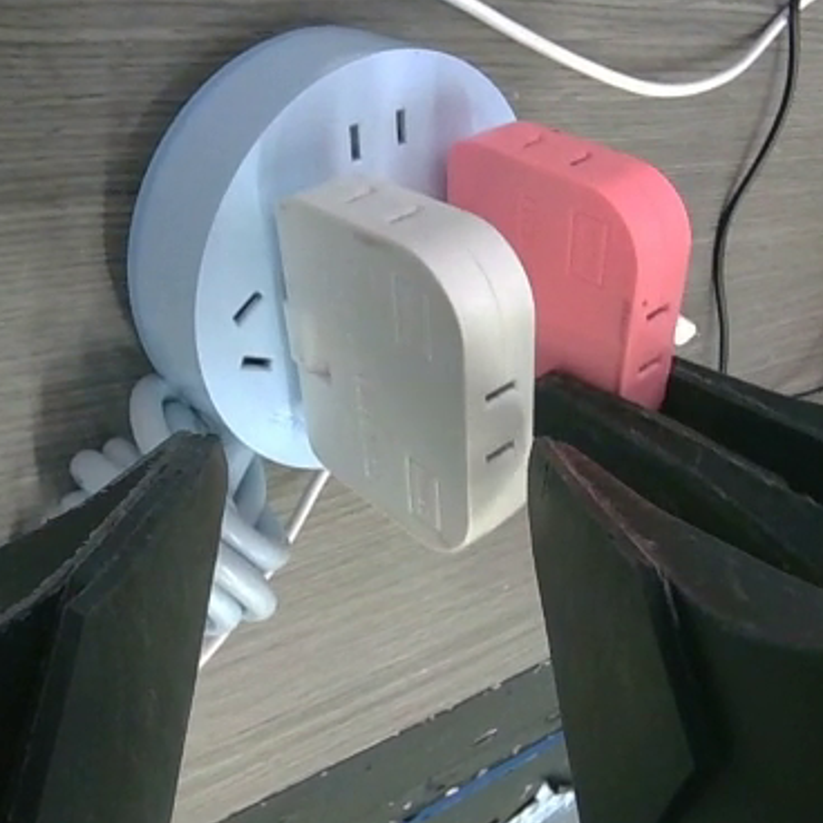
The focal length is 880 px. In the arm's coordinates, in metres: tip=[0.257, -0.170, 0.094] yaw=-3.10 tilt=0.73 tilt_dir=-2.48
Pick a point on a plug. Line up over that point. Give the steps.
Plug: at (405, 291)
Where the gripper would land: (253, 355)
Error right in the image ≈ 0.008 m
Error up in the image ≈ 0.026 m
Image right, in the arm's axes = (cos(yaw), sin(yaw)) = (cos(-3.10), sin(-3.10)) = (-0.999, -0.042)
Image up, in the arm's axes = (-sin(yaw), cos(yaw)) = (0.042, -0.999)
Move = error right * image right + error up * image up = 0.008 * (-0.999, -0.042) + 0.026 * (0.042, -0.999) = (-0.007, -0.026) m
New position = tip + move = (0.257, -0.170) + (-0.007, -0.026) = (0.250, -0.196) m
Distance to move = sqrt((-0.007)^2 + (-0.026)^2) = 0.027 m
Lined up before moving (within 0.02 m)? 0.027 >= 0.02, so no
